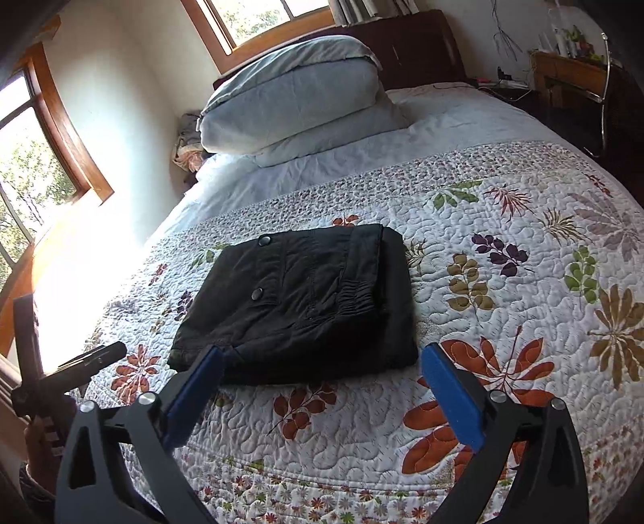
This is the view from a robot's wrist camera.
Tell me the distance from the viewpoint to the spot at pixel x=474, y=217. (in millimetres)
It's about 336 mm away.
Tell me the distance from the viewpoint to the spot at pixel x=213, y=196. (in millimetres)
It's about 937 mm away.
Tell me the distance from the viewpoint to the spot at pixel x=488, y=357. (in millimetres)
It's about 203 mm away.
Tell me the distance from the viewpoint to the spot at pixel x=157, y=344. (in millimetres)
It's about 430 mm away.
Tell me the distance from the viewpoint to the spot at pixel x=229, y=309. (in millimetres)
It's about 314 mm away.
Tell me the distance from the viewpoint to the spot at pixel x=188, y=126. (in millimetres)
It's about 1591 mm away.
